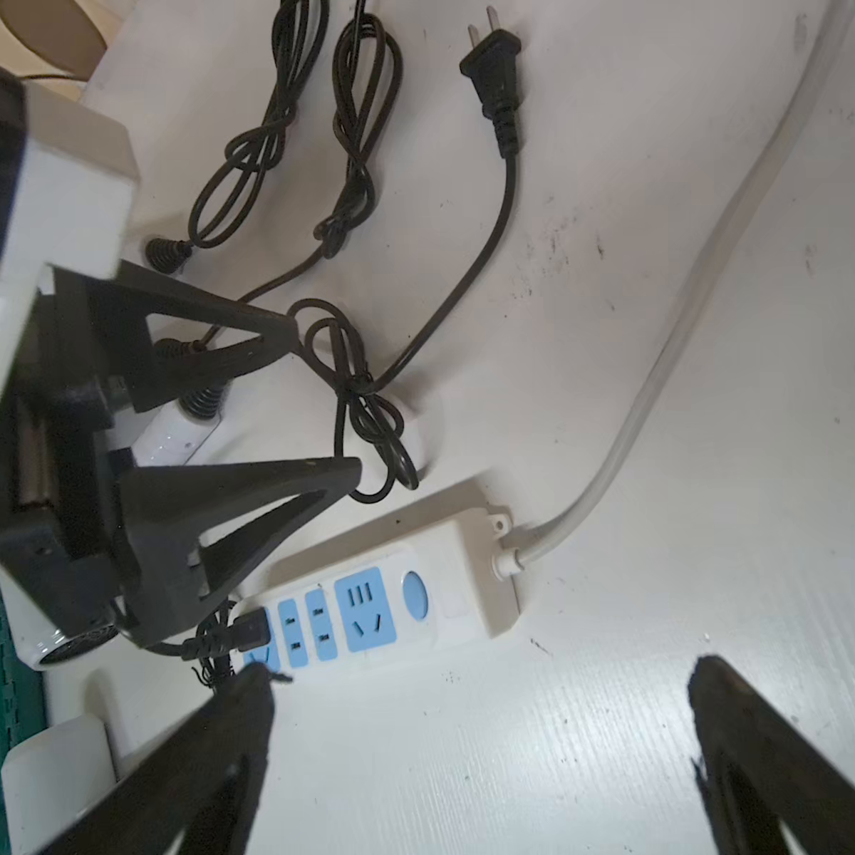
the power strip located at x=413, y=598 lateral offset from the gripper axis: Left by 1.1 inches.
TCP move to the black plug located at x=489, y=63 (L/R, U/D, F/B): Right by 0.3 inches, up by 5.0 inches, forward by 8.1 inches.
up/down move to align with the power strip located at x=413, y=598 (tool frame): Down by 3.1 inches.
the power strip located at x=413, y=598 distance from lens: 8.6 inches.
